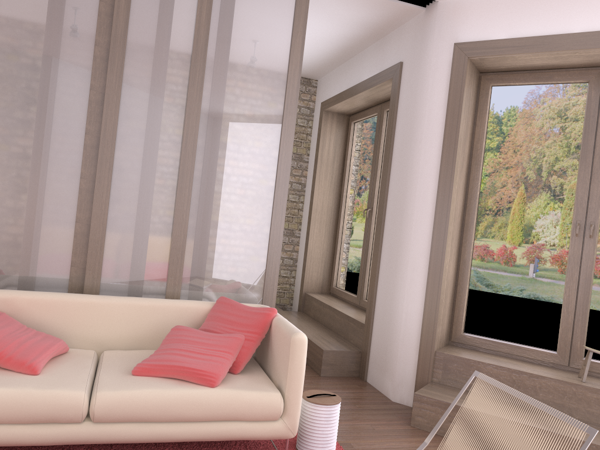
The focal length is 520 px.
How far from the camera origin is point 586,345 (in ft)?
12.5

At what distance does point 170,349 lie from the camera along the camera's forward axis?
2.96m

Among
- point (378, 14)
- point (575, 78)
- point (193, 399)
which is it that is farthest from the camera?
point (378, 14)

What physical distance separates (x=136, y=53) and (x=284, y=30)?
3.51 feet

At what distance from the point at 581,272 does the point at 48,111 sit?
3931 mm

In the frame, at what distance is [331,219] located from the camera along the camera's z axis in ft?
21.5

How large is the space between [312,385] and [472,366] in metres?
1.32

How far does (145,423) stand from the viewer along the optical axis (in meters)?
2.63

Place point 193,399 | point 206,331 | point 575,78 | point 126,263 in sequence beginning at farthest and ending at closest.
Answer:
1. point 575,78
2. point 126,263
3. point 206,331
4. point 193,399

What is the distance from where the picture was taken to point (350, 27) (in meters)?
4.92

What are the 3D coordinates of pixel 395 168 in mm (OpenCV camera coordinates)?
(842, -497, 4565)

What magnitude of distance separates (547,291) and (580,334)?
1.23 ft

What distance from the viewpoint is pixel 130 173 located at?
3575 millimetres

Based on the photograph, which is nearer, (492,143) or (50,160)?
(50,160)

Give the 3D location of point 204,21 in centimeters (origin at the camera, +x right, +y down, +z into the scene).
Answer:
(-67, -141, 362)

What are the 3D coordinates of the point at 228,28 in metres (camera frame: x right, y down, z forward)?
(-0.51, -1.40, 3.69)

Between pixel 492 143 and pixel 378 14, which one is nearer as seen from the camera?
pixel 492 143

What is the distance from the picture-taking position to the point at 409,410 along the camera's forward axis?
4.03 m

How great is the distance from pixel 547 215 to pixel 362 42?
2535 millimetres

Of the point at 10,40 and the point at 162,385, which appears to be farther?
the point at 10,40

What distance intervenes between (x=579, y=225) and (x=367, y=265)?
2266mm

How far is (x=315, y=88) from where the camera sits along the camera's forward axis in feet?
22.6

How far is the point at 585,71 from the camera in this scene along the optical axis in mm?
3904
